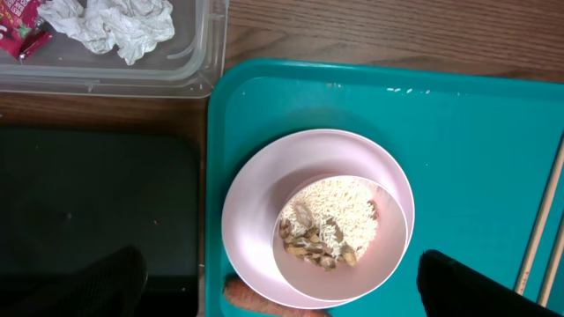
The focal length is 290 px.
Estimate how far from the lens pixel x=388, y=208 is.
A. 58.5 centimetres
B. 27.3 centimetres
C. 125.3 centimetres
B
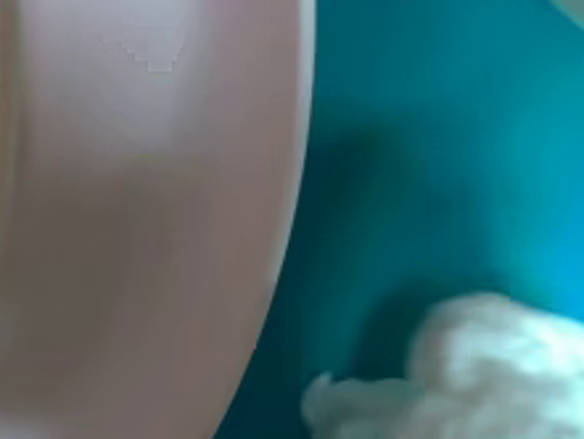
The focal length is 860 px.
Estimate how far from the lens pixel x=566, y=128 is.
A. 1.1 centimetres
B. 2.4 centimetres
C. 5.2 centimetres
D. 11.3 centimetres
D
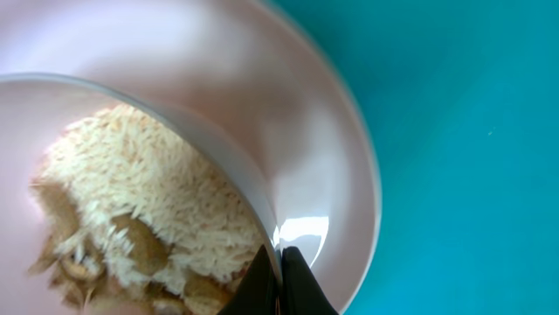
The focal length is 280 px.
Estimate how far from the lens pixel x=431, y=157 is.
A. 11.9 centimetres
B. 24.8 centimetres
A
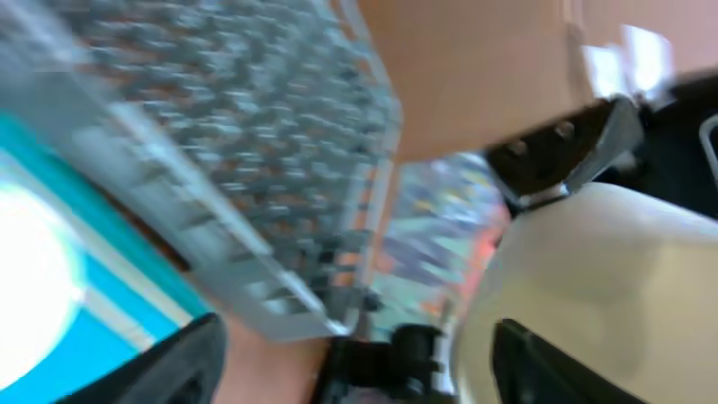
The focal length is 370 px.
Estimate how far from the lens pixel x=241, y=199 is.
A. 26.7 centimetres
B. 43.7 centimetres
B
